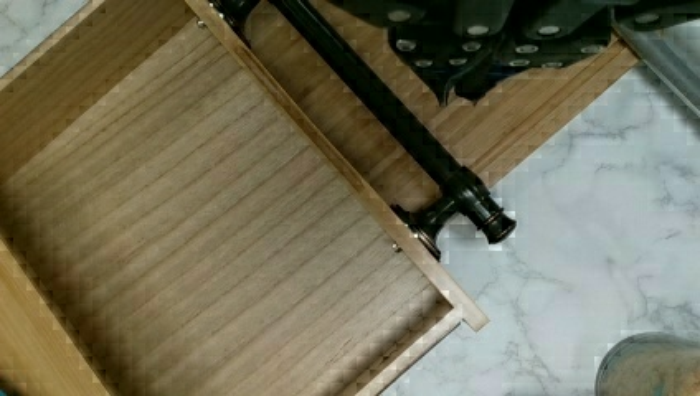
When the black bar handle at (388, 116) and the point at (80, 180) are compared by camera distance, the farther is the point at (80, 180).
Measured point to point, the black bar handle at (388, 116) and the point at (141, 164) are twenty-three centimetres apart.
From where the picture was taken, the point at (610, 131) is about forty-three centimetres away.
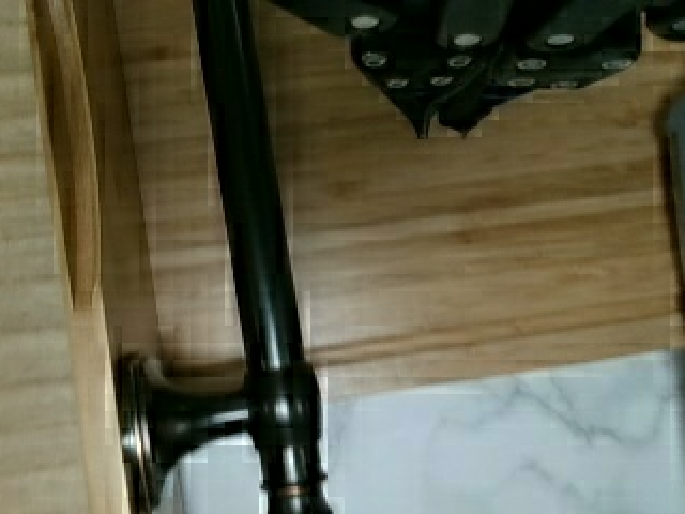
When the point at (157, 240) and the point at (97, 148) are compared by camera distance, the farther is the point at (157, 240).
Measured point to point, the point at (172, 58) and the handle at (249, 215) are eleven centimetres apart.
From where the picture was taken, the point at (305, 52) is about thirty-one centimetres away.
